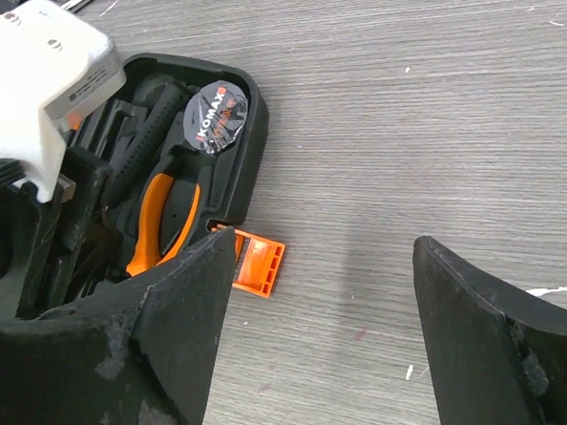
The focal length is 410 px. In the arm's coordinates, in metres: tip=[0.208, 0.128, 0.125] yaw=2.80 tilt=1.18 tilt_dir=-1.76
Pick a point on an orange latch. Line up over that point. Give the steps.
Orange latch: pixel (264, 250)
Spot straight below the gripper: (389, 272)
Error right in the picture ≈ -0.083 m
Error up in the picture ≈ 0.016 m
Picture right, in the arm's axes = (cos(yaw), sin(yaw)) = (cos(2.80), sin(2.80)) = (-0.942, 0.335)
Picture up, in the arm's axes = (-sin(yaw), cos(yaw)) = (-0.335, -0.942)
Move = error right × picture right + error up × picture up = -0.083 × (-0.942, 0.335) + 0.016 × (-0.335, -0.942) = (0.073, -0.043) m
New position = tip + move = (0.208, 0.128) + (0.073, -0.043) = (0.281, 0.085) m
Distance to move = √(0.073² + (-0.043)²) = 0.085 m
Already lined up (within 0.02 m)? 0.085 ≥ 0.02, so no
